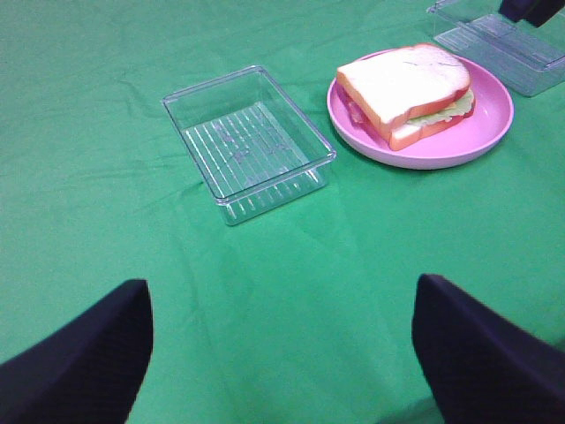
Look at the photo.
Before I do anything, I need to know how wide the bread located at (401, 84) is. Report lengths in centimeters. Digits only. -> 13.3
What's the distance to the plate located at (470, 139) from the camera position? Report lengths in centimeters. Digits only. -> 50.1
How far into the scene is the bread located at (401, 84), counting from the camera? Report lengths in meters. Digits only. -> 0.503
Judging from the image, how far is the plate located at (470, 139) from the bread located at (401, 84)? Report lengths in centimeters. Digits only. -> 10.0
